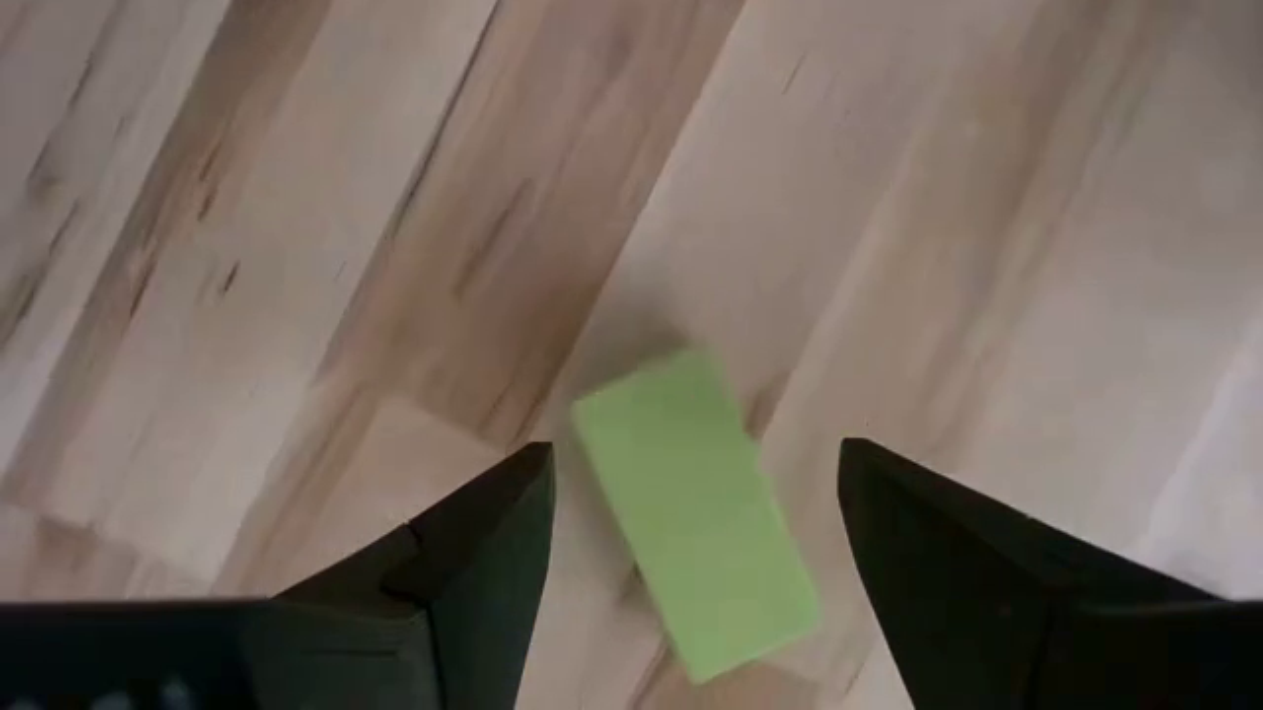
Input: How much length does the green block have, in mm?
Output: Approximately 62 millimeters
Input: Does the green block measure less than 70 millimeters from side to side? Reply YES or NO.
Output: YES
